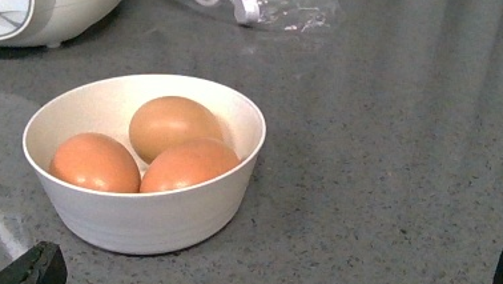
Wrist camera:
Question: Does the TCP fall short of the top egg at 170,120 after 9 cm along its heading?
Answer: Yes.

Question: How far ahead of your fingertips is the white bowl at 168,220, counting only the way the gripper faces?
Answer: Roughly 10.6 cm.

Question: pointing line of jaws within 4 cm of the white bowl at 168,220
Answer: No.

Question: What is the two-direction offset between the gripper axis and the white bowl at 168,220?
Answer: Left: 3.4 cm, then down: 7.6 cm.

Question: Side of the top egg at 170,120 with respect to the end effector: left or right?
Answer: Left.

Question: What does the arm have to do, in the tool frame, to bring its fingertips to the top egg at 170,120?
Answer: Left: 3.8 cm, then down: 6.3 cm, then forward: 17.3 cm.

